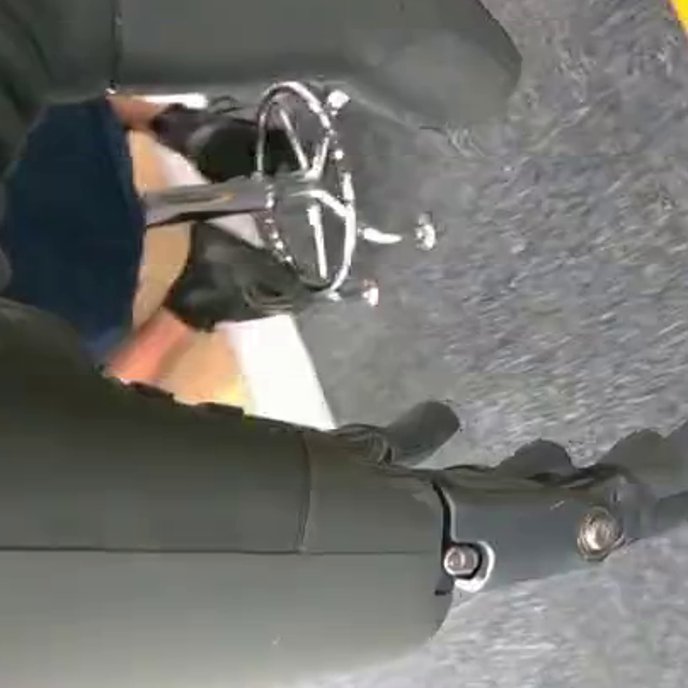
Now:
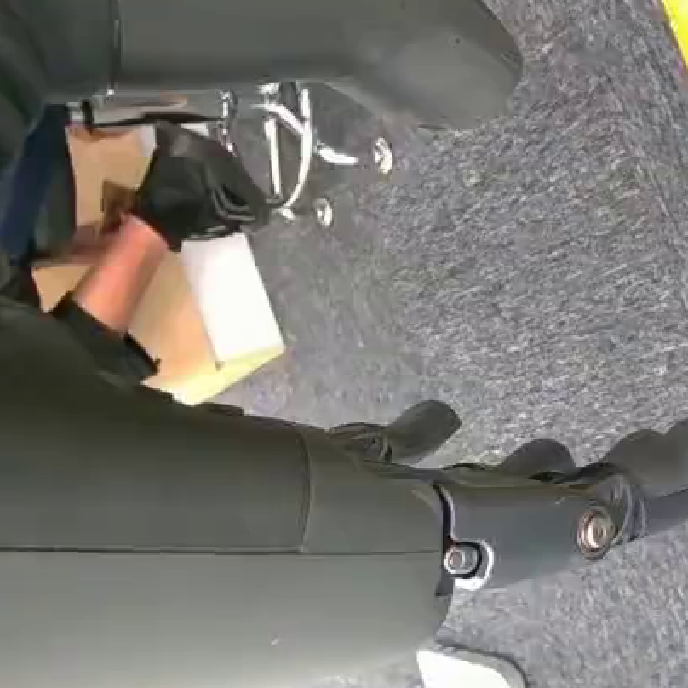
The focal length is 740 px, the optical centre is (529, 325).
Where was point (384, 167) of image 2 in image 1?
[427, 243]
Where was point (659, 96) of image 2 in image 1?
out of view
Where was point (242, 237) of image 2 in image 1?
[287, 321]
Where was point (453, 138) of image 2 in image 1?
[497, 207]
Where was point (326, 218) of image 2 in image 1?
[372, 298]
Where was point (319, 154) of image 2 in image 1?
[363, 235]
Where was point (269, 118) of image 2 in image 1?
[313, 204]
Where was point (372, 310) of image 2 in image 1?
[422, 387]
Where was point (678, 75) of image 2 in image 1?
out of view
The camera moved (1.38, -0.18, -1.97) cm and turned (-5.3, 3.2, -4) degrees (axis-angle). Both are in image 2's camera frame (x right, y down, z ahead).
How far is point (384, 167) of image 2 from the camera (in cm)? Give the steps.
In image 1: (427, 243)
Lens distortion: small
With the camera's turn undone = (427, 243) rotated by (5.3, -3.2, 4) degrees = (391, 163)
Disparity in x = 391 - 384 = 7 px, too small to triangulate
Estimated depth ~ 100.6 cm
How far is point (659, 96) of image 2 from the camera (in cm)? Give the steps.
In image 1: out of view, so can't triangulate
Estimated depth ~ 68.0 cm
